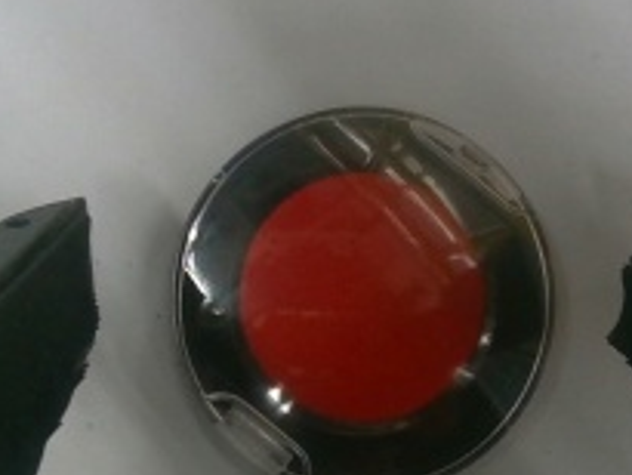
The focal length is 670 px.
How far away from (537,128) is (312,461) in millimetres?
69

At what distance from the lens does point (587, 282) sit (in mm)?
121

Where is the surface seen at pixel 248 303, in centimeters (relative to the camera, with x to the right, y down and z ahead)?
(-1.1, 1.0, 10.7)

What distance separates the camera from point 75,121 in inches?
4.40

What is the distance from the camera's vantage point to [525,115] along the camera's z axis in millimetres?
120

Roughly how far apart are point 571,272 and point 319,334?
47 millimetres

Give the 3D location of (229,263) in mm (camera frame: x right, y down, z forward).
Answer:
(-14, 4, 107)

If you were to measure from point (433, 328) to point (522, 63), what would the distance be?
51 millimetres

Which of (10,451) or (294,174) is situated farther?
(294,174)

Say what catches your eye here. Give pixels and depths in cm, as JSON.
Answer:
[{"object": "small round tin", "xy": [365, 297], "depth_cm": 10.8}]

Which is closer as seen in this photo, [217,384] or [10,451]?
[10,451]

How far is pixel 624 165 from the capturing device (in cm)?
12.2

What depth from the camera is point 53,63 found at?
112 mm

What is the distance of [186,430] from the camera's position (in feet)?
0.368

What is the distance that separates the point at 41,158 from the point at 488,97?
0.258ft

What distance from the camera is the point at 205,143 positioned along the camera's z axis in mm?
114

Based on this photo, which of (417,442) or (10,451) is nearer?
(10,451)

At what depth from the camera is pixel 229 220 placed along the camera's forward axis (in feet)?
0.351
